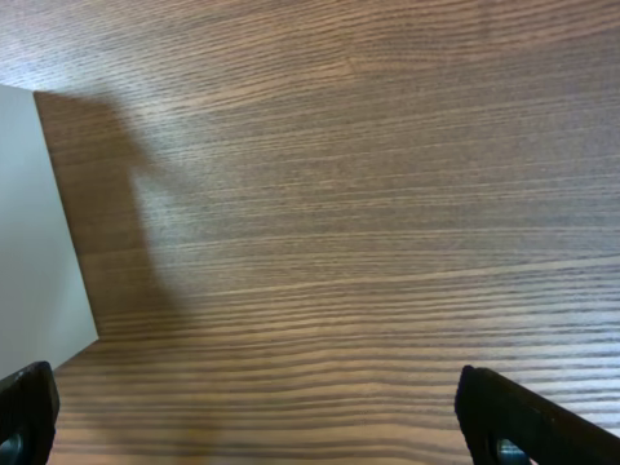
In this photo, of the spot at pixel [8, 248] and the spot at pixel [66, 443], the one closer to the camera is the spot at pixel [8, 248].
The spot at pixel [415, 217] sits 10.2 inches from the camera.
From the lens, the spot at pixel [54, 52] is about 10.5 inches away.
